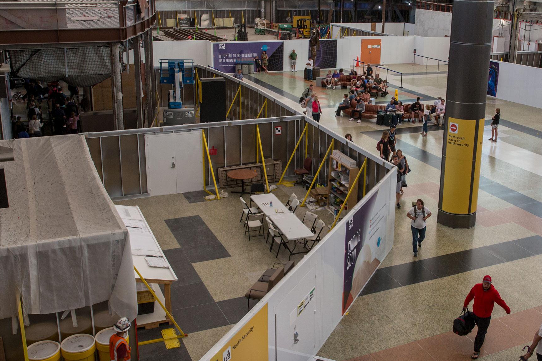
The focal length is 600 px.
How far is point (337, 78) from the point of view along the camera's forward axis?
3325cm

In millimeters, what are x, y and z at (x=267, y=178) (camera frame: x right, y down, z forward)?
(-60, -59, 17756)

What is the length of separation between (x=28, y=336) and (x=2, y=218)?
1.77 metres

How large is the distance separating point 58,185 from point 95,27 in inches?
405

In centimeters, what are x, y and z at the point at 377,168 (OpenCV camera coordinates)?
(249, -28, 1378)

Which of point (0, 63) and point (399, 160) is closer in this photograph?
point (399, 160)

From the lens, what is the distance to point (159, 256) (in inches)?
442

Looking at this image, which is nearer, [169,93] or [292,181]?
[292,181]

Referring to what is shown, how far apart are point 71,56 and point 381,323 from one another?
16.5 meters

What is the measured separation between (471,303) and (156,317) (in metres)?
5.67

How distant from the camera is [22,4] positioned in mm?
19860

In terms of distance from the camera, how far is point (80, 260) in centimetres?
889

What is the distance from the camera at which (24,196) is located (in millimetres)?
10302

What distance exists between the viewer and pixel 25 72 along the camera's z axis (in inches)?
895

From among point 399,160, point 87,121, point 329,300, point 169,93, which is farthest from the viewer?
point 169,93

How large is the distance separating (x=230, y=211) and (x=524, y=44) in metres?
36.4

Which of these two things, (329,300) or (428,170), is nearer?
(329,300)

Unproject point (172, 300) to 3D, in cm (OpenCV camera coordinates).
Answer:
(-177, 218, 1135)

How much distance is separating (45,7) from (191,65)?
12910 mm

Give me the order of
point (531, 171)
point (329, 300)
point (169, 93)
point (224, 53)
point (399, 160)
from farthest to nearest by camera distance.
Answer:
point (224, 53)
point (169, 93)
point (531, 171)
point (399, 160)
point (329, 300)

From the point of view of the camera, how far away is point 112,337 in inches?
333

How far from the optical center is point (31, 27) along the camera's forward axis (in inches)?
738

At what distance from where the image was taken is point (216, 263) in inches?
502
